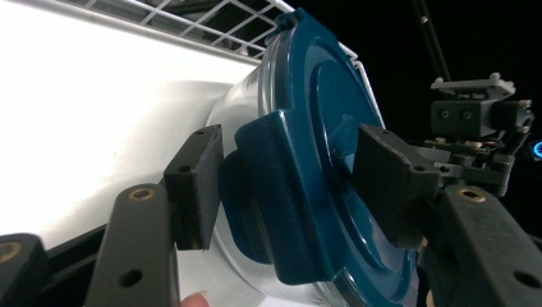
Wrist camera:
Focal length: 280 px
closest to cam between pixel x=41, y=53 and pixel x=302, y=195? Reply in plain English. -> Looking at pixel x=41, y=53 and pixel x=302, y=195, the camera sits closer to pixel x=302, y=195.
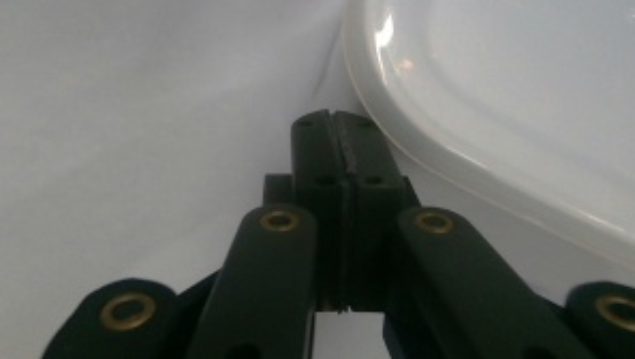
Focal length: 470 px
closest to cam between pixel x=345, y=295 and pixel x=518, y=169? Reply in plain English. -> Looking at pixel x=345, y=295 and pixel x=518, y=169, the camera sits closer to pixel x=345, y=295.
